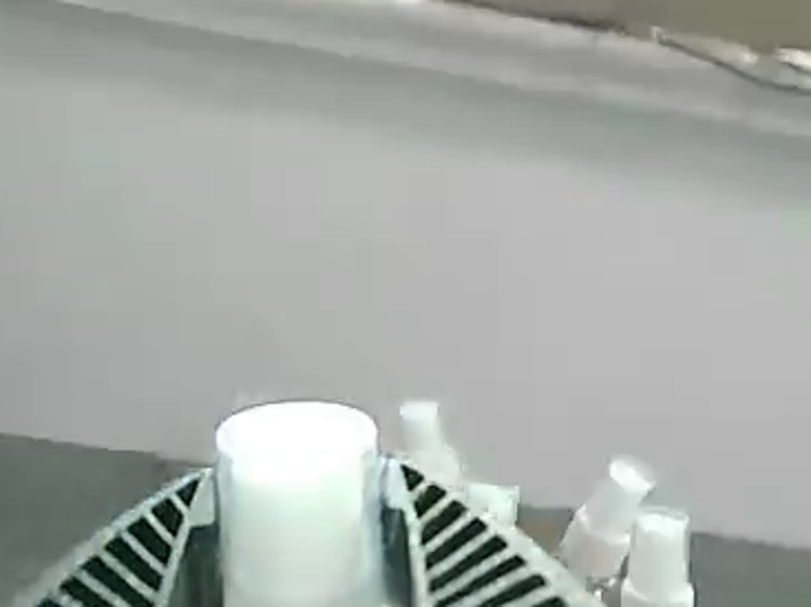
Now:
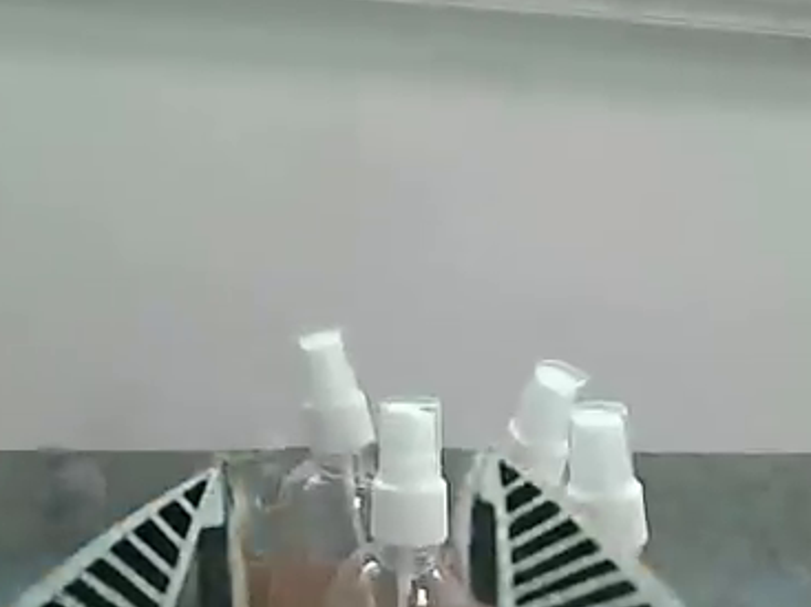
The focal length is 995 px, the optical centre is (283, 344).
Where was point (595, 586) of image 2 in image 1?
on the gripper
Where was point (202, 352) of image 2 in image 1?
[296, 379]
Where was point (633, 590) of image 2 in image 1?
on the gripper
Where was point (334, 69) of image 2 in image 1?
[457, 137]
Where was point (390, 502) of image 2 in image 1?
hidden
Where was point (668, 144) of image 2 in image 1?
[773, 241]
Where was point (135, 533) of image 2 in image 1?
on the gripper
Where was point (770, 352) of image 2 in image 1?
out of view
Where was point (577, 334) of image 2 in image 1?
[658, 409]
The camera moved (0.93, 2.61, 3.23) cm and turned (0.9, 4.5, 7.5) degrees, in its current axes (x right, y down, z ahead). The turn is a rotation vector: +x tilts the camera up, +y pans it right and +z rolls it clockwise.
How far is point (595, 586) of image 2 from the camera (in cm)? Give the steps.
In image 1: it moves with the camera, so can't triangulate
Depth by eye ~ 10.0 cm
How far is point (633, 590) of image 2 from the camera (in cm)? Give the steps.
In image 1: it moves with the camera, so can't triangulate
Depth by eye ~ 9.9 cm
